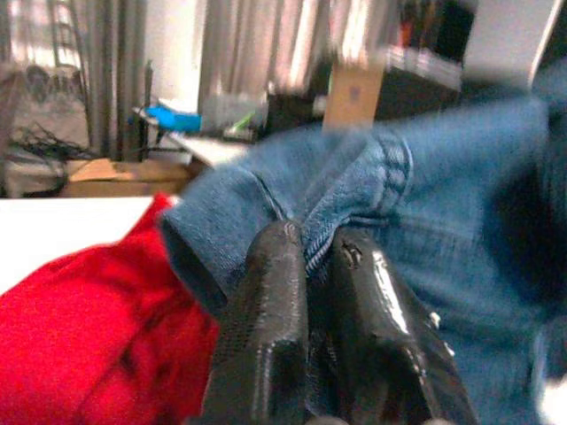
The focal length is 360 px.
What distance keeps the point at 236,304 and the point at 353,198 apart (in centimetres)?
5.3

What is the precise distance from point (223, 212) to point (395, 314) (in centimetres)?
6.1

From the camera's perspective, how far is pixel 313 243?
3.64 inches

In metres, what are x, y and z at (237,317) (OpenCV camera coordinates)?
(-0.008, 0.018, 0.063)

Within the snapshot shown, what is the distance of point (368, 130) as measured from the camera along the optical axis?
12.5cm

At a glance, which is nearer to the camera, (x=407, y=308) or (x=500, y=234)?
(x=407, y=308)

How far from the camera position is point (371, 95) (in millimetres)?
907

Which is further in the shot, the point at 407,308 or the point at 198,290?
the point at 198,290

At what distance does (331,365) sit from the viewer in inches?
3.24

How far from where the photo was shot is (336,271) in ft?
0.259

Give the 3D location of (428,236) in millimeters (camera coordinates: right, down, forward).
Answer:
(48, 8, 117)

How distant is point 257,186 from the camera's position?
110mm

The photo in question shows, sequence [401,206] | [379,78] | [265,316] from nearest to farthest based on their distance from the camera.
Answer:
[265,316]
[401,206]
[379,78]

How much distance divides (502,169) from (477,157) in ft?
0.044

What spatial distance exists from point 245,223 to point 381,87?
2.900 feet

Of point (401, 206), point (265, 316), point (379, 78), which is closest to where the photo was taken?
point (265, 316)

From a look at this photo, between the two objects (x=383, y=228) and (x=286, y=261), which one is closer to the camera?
(x=286, y=261)

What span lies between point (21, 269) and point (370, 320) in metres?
0.463

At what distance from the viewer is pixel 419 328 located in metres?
0.061

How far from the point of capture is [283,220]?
0.307ft

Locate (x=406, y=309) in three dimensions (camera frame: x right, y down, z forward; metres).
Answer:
(0.022, 0.017, 0.063)

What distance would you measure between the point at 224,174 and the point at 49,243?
1.477ft

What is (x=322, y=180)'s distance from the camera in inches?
4.34
